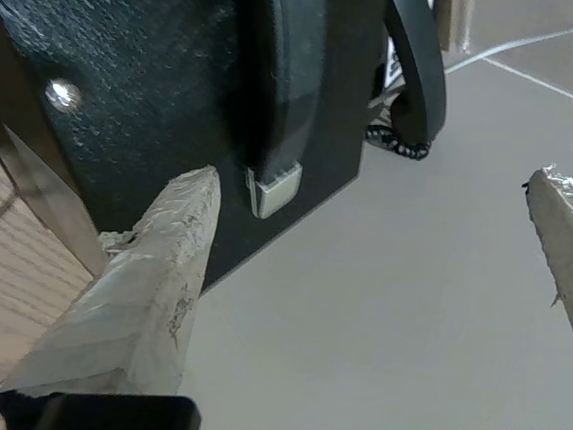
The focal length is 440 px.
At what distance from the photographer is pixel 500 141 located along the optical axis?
1.572ft

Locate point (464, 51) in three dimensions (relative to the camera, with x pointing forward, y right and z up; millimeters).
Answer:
(471, 203, 187)

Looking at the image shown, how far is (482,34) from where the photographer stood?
440 mm

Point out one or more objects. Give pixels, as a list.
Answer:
- case (163, 68)

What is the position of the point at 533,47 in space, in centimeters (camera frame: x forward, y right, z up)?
(40.5, 24.7, 16.9)

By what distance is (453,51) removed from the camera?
48.2 cm

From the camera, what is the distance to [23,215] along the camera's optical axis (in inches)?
12.30

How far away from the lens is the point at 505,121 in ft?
1.601

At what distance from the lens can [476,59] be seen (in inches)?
18.37

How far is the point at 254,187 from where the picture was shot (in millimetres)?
211

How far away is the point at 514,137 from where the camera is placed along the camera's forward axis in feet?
1.560
